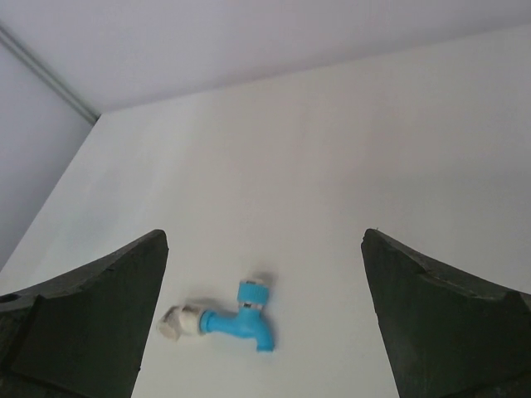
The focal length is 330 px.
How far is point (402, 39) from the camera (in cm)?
57.7
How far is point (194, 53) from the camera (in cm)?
69.1
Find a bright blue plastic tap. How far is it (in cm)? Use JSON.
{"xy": [247, 325], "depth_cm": 38.5}
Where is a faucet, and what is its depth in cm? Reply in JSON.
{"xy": [191, 319], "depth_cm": 41.2}
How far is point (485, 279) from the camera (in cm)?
33.8
